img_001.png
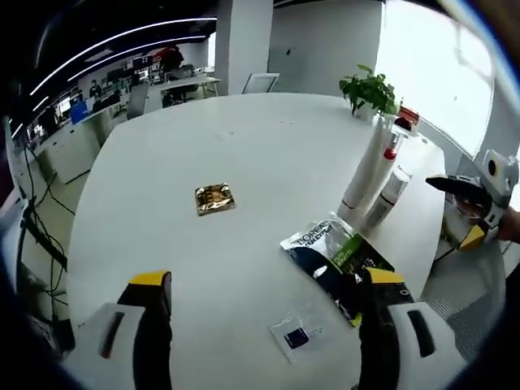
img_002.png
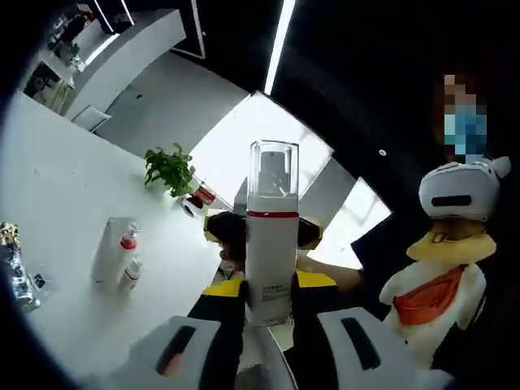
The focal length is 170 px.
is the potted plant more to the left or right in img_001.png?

Right.

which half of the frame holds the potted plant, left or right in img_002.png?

Left.

